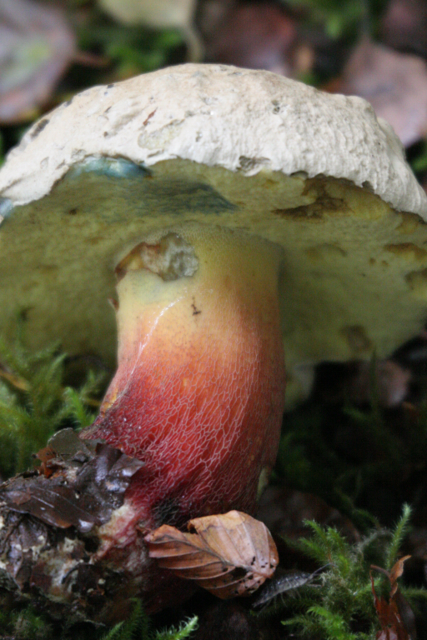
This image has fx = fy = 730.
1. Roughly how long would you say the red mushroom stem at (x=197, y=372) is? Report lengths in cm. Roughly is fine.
10 cm
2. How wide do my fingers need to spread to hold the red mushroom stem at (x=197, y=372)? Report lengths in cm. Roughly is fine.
5 cm
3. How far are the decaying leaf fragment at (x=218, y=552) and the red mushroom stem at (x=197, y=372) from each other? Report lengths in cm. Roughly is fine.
6 cm
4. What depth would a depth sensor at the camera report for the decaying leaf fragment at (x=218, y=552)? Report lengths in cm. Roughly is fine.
21 cm
